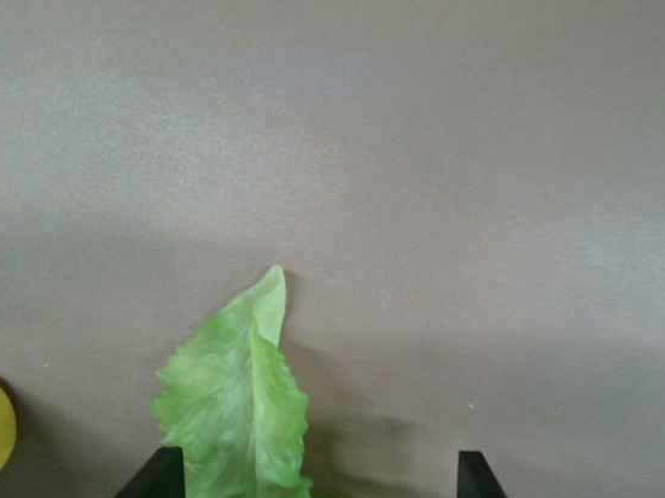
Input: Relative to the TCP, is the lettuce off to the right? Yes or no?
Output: No.
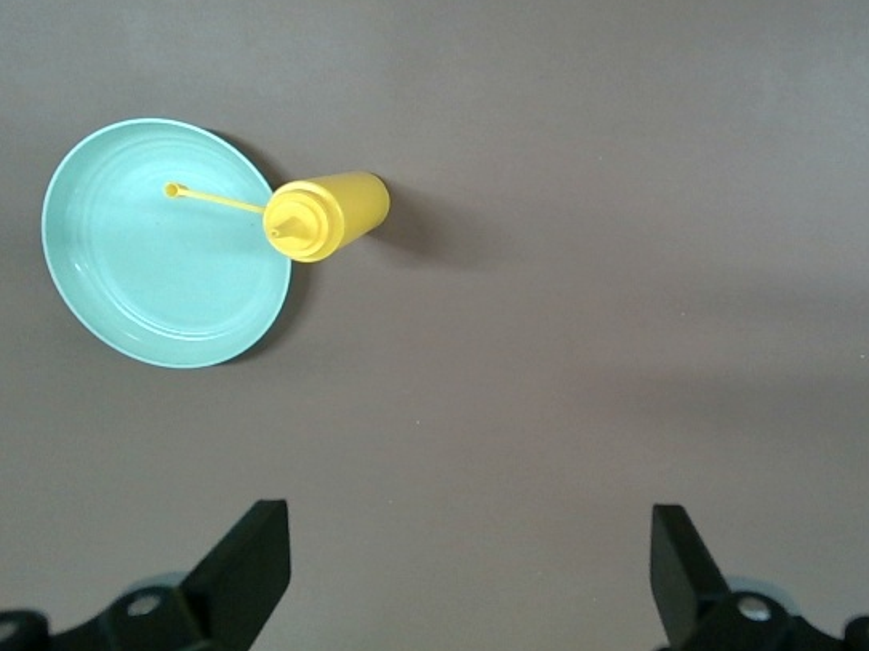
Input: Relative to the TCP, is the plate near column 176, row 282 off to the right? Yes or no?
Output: No.
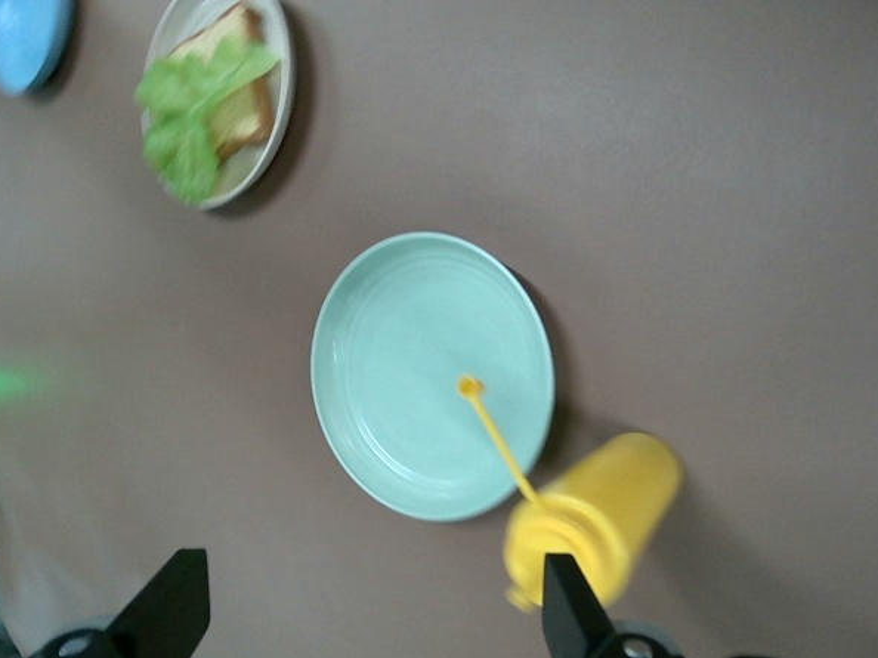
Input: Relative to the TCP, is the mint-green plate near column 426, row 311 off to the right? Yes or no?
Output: Yes.
